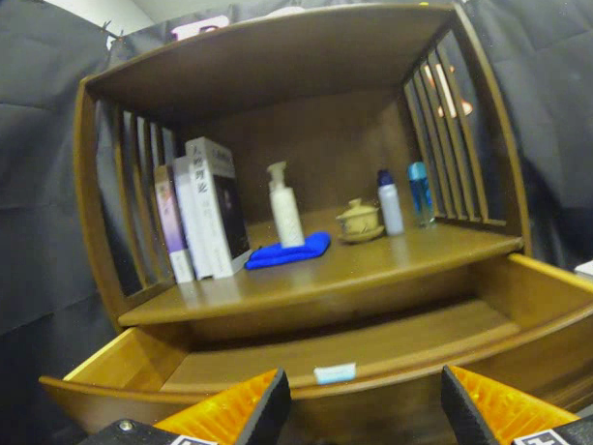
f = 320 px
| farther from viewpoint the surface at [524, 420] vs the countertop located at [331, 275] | countertop located at [331, 275] |
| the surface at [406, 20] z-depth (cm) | 35.0 |
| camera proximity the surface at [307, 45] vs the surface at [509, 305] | surface at [509, 305] |
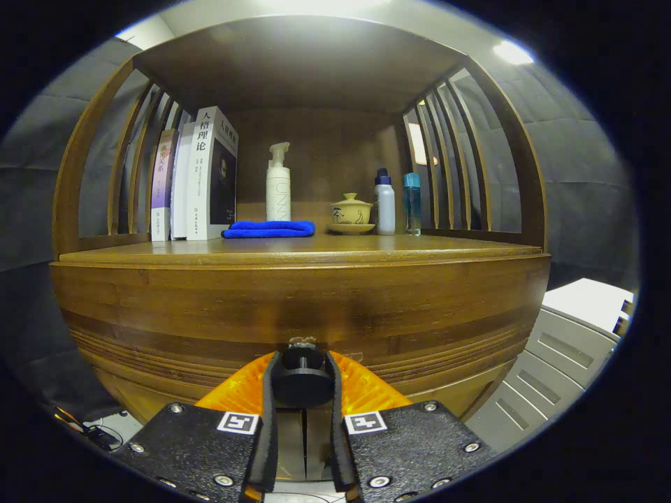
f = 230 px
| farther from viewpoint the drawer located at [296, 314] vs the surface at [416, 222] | surface at [416, 222] |
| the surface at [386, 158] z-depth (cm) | 51.3 |
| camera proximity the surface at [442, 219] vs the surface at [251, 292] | surface at [251, 292] |
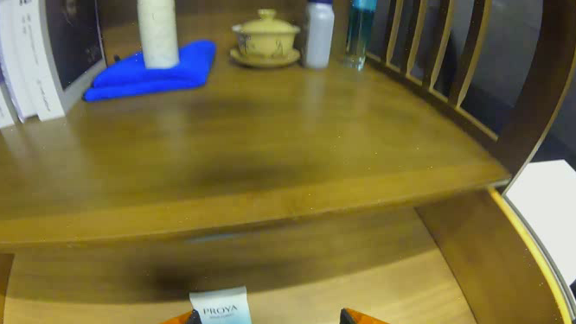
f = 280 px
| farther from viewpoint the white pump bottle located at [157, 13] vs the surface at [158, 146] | white pump bottle located at [157, 13] |
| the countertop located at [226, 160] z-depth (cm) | 18.4 |
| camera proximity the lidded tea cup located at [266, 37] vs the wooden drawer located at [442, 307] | wooden drawer |
